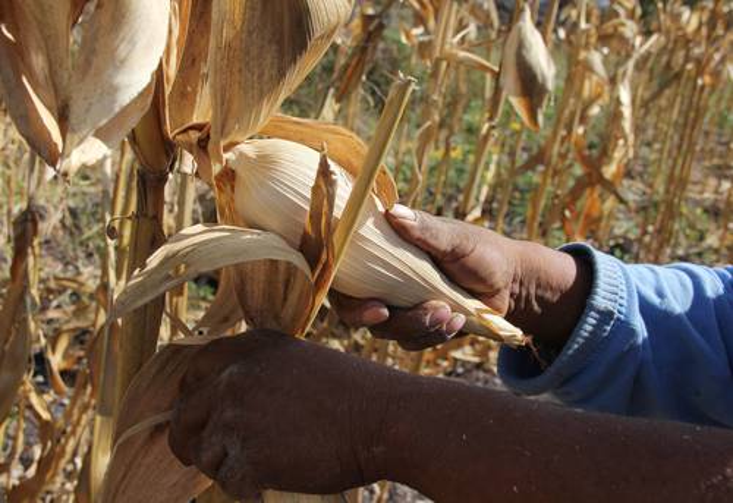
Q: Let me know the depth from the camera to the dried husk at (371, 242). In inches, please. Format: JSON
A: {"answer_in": 29}
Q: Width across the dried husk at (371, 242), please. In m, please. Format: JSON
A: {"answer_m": 0.06}
